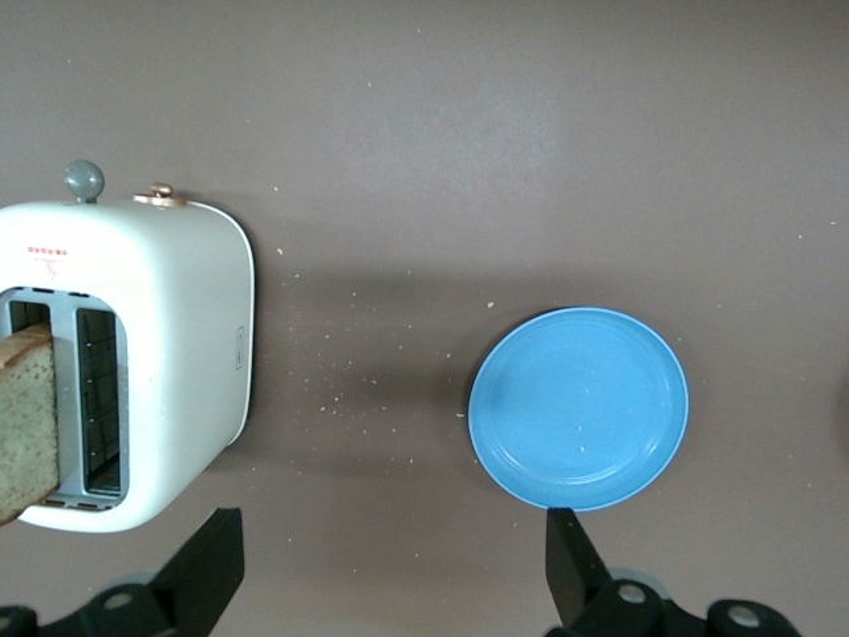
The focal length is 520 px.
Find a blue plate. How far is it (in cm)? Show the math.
Location: (579, 404)
Endpoints: (470, 409), (687, 409)
Size in the image = 687 - 470 = 217 px
Real size ≈ 19.7 cm
Distance = focal length * real size / size in the image = 520 * 19.7 / 217 = 47.2 cm
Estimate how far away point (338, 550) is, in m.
0.531
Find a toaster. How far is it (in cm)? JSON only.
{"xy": [139, 284], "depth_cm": 30.9}
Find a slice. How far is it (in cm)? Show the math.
Location: (28, 381)
Endpoints: (29, 327), (29, 504)
Size in the image = 504 - 327 = 177 px
Real size ≈ 11.1 cm
Distance = focal length * real size / size in the image = 520 * 11.1 / 177 = 32.6 cm
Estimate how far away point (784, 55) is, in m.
0.417
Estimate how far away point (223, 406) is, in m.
0.423
